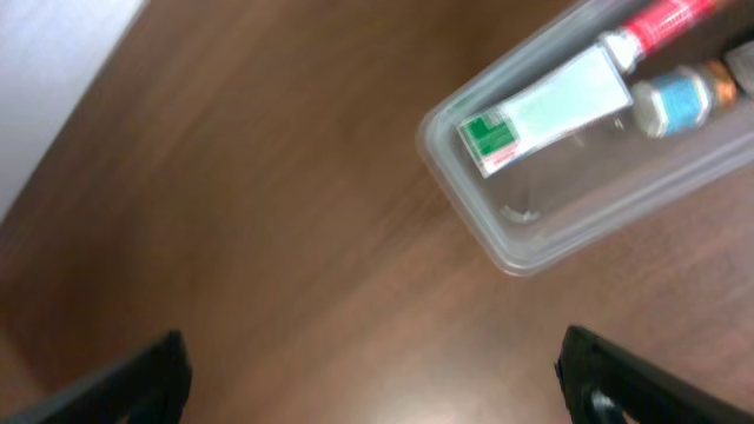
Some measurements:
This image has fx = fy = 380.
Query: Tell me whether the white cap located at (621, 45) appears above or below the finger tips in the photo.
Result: In the photo, the white cap located at (621, 45) is above the finger tips.
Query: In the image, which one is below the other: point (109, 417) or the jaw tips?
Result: Point (109, 417) appears below the jaw tips in the image.
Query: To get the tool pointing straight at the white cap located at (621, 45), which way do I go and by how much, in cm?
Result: To center the white cap located at (621, 45) on the tool axis, the gripper moves 18.5 cm to the right and 6.0 cm up.
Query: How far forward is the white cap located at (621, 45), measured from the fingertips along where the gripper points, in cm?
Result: Counting only the direction the gripper points, the white cap located at (621, 45) is ahead of the jaw tips by 24.5 cm.
